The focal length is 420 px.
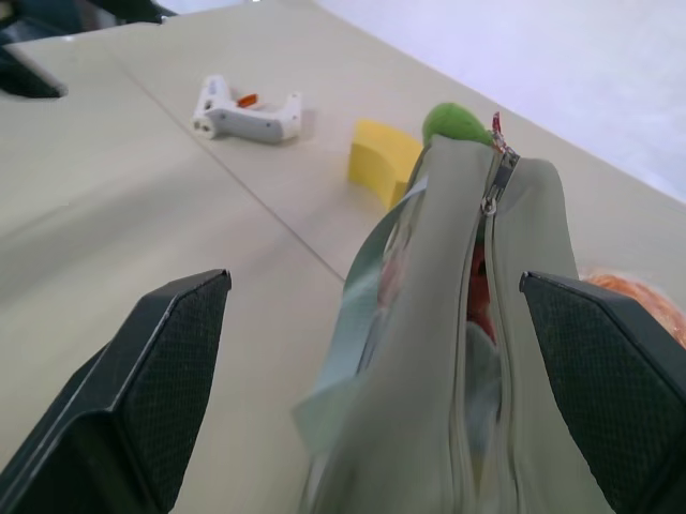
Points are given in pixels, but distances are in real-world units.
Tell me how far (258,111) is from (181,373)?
475 millimetres

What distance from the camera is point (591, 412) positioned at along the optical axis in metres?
0.075

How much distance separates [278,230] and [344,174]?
11.5 centimetres

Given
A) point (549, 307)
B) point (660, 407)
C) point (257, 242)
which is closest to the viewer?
point (660, 407)

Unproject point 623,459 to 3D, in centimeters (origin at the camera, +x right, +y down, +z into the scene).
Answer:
(4.6, 3.3, 6.7)

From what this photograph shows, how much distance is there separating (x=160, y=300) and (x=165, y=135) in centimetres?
48.6

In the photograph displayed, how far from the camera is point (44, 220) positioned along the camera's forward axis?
15.54 inches

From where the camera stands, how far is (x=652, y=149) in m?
0.651

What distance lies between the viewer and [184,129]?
0.512m

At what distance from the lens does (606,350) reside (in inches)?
2.80

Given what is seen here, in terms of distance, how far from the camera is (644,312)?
0.074 metres

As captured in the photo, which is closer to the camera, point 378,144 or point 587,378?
point 587,378

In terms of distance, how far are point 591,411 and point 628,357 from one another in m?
0.015

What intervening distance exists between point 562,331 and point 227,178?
42.4 cm

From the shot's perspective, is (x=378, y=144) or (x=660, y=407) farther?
(x=378, y=144)

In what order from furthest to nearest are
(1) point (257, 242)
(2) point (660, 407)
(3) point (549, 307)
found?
1. (1) point (257, 242)
2. (3) point (549, 307)
3. (2) point (660, 407)

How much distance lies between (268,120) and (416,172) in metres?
0.328

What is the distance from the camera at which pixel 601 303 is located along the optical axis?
0.075 m

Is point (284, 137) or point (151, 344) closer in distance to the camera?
point (151, 344)

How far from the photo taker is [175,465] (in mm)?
71

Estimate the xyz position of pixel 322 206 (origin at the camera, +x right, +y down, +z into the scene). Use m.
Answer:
(-0.016, -0.053, 0.448)

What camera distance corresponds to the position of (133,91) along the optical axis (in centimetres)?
55.9

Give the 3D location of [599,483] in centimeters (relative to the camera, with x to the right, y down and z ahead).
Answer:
(4.7, 4.0, 7.4)
